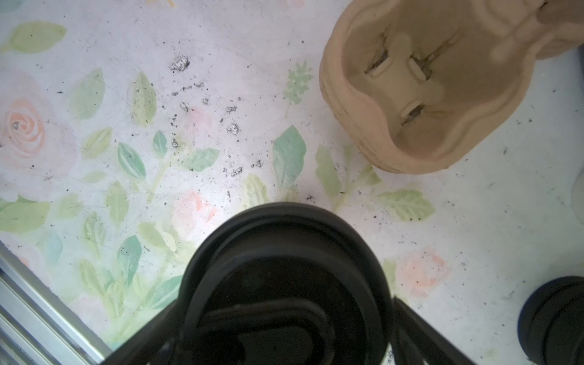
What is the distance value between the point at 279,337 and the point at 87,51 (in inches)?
10.48

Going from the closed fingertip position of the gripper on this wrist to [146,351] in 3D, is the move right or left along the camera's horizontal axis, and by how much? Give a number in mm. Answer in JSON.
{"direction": "left", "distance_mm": 45}

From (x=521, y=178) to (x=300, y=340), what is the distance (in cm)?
24.2

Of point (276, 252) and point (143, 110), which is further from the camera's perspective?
point (143, 110)

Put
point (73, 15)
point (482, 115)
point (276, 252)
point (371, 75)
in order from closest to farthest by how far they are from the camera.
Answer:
1. point (276, 252)
2. point (482, 115)
3. point (371, 75)
4. point (73, 15)

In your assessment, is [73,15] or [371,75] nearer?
[371,75]

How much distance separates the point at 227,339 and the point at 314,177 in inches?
5.48

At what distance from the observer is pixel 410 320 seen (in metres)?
0.077

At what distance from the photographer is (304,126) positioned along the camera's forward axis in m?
0.184

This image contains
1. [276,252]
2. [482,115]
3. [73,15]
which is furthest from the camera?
[73,15]

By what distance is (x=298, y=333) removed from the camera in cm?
7.1

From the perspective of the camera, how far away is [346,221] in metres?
0.190

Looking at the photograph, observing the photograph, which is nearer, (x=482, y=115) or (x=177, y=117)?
(x=482, y=115)

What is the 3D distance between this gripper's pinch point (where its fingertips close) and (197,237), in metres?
0.133

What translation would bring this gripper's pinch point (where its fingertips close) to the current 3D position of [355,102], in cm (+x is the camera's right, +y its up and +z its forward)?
(4.1, 10.0, 2.4)

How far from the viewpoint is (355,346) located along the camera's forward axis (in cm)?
7.5

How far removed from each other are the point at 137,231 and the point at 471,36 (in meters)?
0.293

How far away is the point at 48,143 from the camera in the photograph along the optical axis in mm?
192

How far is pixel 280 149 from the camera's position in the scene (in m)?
0.187

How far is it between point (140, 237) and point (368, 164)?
0.225m

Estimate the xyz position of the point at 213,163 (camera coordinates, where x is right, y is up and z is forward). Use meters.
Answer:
(-0.068, 0.025, 0.189)

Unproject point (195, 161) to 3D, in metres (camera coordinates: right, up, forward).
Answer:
(-0.084, 0.027, 0.190)

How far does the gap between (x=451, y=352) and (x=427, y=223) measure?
151 mm

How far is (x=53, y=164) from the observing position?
19.3 cm

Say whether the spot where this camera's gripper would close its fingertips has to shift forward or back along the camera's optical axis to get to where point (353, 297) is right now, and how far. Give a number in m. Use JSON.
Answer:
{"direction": "back", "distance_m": 0.023}

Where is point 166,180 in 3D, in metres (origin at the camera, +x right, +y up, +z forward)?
(-0.113, 0.011, 0.192)

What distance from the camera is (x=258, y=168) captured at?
18.9cm
